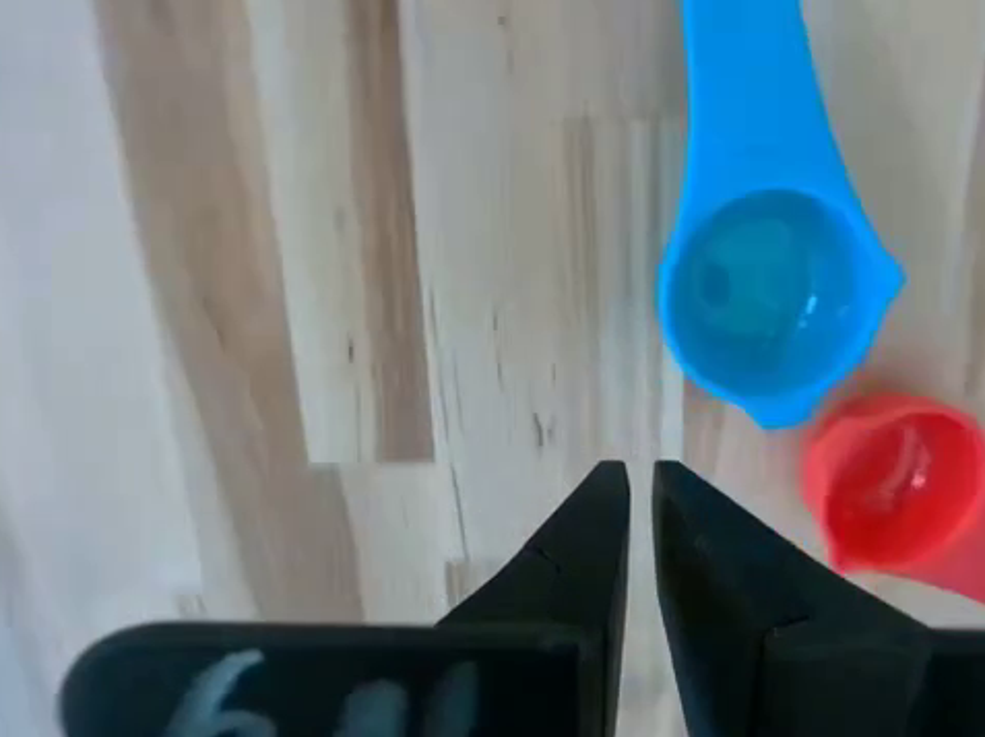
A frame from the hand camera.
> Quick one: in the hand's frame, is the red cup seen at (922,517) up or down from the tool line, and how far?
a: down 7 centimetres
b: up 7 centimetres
a
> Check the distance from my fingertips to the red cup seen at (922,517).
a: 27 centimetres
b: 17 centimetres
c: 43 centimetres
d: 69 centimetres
b
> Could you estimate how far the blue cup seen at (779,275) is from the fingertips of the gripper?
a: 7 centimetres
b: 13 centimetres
b
